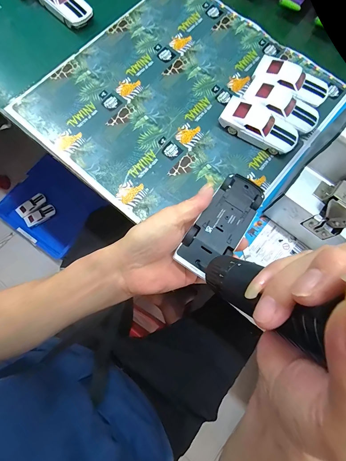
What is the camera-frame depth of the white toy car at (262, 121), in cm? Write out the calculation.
Edge pixels: (224, 108), (296, 144)
Real span across the view ≈ 13.5 cm
Apparent span = √((296 - 224)² + (144 - 108)²) = 80 px
Focal length ≈ 250 px
Distance = focal length · real span / apparent span = 250 · 13.5 / 80 = 42.2 cm
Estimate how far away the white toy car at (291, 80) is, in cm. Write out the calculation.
Edge pixels: (259, 62), (327, 96)
Real span across the view ≈ 13.5 cm
Apparent span = √((327 - 259)² + (96 - 62)²) = 76 px
Distance = focal length · real span / apparent span = 250 · 13.5 / 76 = 44.4 cm
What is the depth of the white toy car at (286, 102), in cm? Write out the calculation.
Edge pixels: (250, 83), (316, 125)
Real span across the view ≈ 13.5 cm
Apparent span = √((316 - 250)² + (125 - 83)²) = 78 px
Distance = focal length · real span / apparent span = 250 · 13.5 / 78 = 43.3 cm
